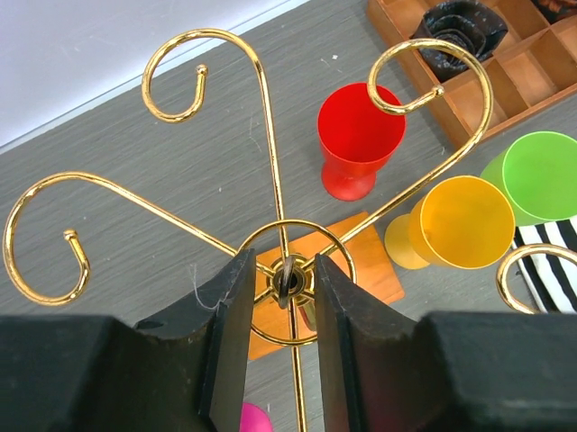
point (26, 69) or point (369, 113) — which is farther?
point (26, 69)

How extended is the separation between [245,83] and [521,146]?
37.2 cm

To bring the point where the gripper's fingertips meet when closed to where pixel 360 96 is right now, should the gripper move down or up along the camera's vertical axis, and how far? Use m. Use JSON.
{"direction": "up", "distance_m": 0.139}

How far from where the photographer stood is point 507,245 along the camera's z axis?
30.8 centimetres

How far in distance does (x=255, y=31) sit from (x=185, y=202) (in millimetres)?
285

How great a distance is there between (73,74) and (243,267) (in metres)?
0.53

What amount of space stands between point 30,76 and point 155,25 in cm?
18.2

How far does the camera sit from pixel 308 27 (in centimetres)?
53.8

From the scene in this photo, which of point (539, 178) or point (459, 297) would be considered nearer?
point (539, 178)

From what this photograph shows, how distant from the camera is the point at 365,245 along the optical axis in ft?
1.50

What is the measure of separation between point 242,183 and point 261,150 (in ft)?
0.18

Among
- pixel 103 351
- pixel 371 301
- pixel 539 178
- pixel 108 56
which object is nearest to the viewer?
pixel 103 351

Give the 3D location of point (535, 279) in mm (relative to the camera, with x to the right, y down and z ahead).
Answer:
(314, 79, 445)

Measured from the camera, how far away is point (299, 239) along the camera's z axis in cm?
46.2

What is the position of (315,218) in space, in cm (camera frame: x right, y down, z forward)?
(3.8, 0.1, 48.6)

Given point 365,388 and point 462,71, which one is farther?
point 462,71

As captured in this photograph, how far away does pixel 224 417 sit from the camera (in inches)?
3.50

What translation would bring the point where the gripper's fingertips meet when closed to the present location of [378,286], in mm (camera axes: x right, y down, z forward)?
(115, 70, 296)

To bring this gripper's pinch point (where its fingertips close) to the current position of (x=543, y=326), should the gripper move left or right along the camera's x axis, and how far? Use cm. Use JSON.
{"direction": "right", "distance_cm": 2.7}

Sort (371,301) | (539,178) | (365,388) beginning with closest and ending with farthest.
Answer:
(365,388) → (371,301) → (539,178)

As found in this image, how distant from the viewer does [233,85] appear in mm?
529

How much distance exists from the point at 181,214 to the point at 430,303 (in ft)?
1.18

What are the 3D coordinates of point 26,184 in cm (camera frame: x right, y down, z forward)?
(-39.3, -5.1, 52.3)

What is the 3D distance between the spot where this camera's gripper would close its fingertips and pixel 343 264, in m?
0.31

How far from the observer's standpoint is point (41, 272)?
49.8cm

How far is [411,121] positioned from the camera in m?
0.50

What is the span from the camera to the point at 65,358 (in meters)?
0.03
